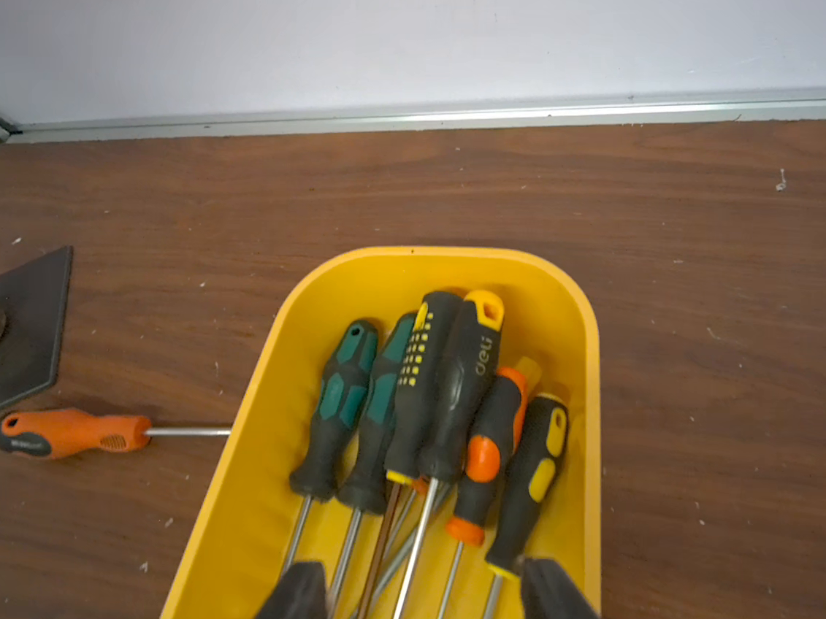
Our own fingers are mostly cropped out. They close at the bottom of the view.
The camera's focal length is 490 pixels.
Q1. The gripper tips — how far from the yellow storage box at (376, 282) in meters? A rough figure will do. Number only.
A1. 0.20

Q2. Pick whichever of the orange-handled screwdriver at (55, 433) and the black-and-yellow screwdriver at (532, 470) is closer to the fingertips.
A2. black-and-yellow screwdriver

